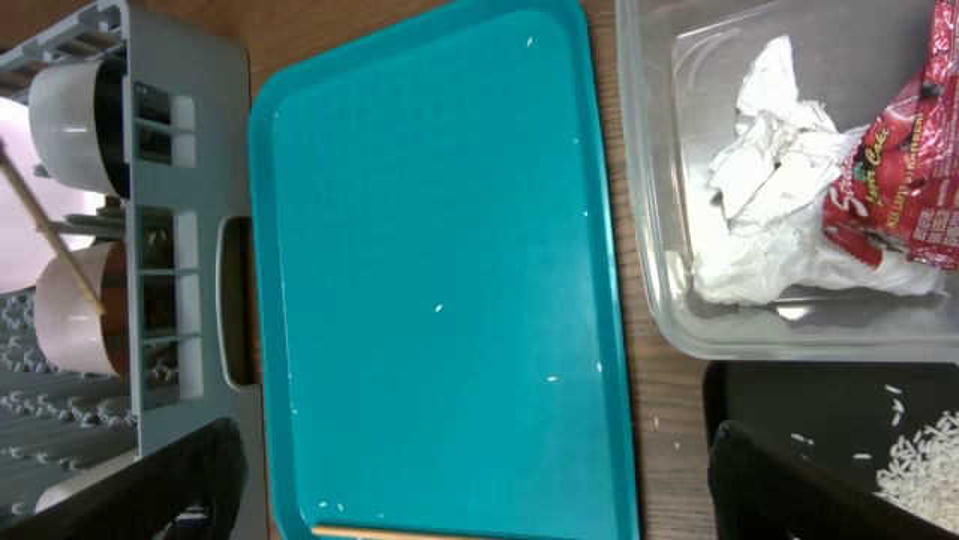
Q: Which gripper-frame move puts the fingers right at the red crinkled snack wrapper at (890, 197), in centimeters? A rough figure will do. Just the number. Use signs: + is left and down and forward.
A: [-17, -1, 12]
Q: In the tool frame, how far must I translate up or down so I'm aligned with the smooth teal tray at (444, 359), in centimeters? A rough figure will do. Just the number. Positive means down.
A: 13
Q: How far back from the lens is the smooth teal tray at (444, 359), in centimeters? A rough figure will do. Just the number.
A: 35
